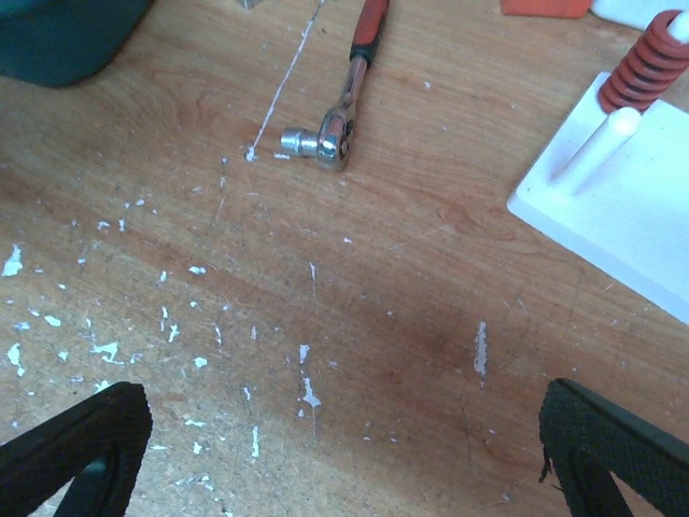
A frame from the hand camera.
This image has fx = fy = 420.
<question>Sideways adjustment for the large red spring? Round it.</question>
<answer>right by 16 centimetres</answer>
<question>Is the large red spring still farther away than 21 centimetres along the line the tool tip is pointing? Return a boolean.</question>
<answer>false</answer>
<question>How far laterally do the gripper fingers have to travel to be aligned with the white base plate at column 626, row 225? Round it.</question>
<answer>right by 15 centimetres</answer>
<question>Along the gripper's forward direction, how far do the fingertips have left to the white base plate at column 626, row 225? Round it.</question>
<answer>14 centimetres</answer>
